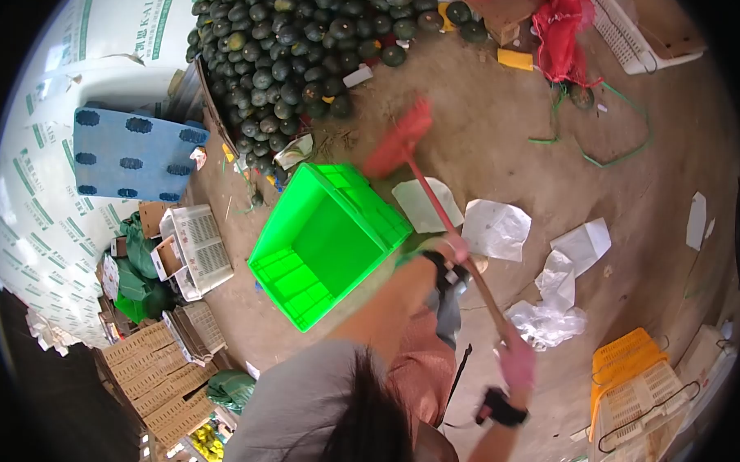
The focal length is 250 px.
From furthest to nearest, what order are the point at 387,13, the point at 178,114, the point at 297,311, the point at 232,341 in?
1. the point at 232,341
2. the point at 178,114
3. the point at 297,311
4. the point at 387,13

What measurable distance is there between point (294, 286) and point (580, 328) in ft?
4.205

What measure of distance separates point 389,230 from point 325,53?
0.785 meters

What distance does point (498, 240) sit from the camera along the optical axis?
2.749ft

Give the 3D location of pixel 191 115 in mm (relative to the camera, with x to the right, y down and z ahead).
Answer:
(-1348, -875, 1377)

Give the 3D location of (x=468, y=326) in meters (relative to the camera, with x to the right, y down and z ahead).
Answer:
(0.448, 0.434, 1.012)

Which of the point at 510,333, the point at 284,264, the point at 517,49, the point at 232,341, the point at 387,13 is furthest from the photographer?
the point at 232,341

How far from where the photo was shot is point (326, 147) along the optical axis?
3.505 feet

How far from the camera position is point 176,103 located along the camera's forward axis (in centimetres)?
119.9

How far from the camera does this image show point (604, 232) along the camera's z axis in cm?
60.1

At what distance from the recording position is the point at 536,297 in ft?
2.673

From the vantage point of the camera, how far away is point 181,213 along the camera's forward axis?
4.160 feet

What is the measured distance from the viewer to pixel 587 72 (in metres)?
0.444

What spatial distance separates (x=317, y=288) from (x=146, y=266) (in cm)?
220.3

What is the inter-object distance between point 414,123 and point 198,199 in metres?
1.719

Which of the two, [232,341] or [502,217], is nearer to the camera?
[502,217]

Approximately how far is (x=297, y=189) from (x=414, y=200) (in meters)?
0.429

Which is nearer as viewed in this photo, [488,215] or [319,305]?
[488,215]

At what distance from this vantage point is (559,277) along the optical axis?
2.492 ft

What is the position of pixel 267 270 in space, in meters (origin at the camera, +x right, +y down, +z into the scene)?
(-0.476, 0.182, 1.090)

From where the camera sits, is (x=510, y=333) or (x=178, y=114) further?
(x=178, y=114)

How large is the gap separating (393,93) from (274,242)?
0.810 meters

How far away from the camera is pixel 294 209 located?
37.28 inches
